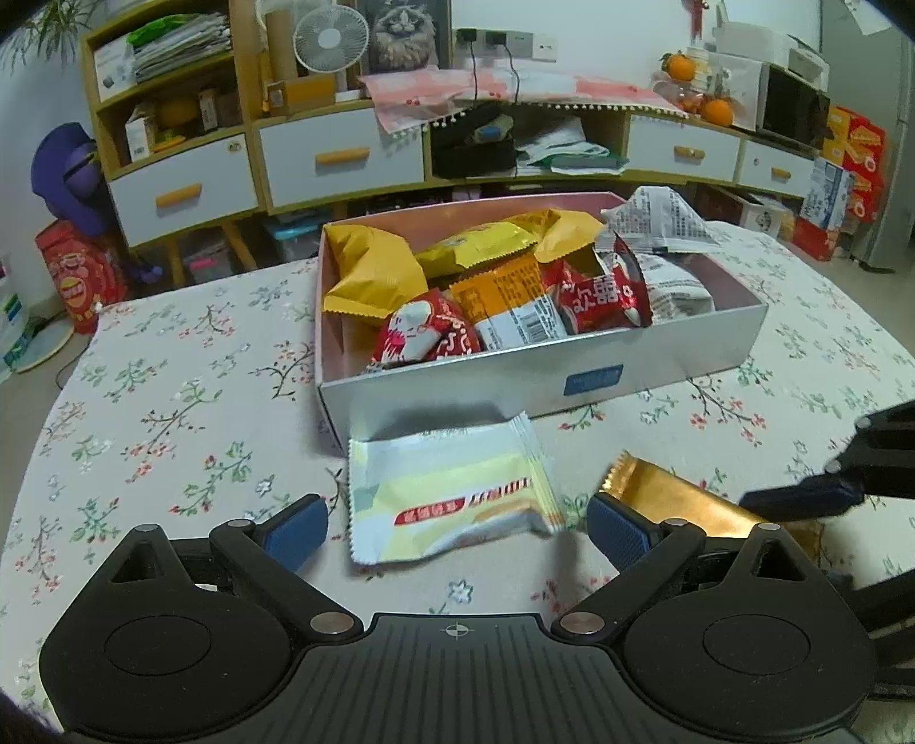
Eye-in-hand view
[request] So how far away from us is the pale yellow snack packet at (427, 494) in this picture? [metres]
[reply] Looks like 0.17 metres.
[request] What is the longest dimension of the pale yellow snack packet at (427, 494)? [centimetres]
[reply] Roughly 8 centimetres at its longest.
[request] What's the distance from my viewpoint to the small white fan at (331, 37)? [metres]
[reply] Depth: 0.70 metres.
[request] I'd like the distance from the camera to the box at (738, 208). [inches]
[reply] 45 inches.
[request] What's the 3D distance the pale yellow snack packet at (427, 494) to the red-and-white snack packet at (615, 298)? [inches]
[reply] About 5 inches, straight-line.
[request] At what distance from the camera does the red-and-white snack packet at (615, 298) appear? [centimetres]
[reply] The red-and-white snack packet at (615, 298) sits about 18 centimetres away.
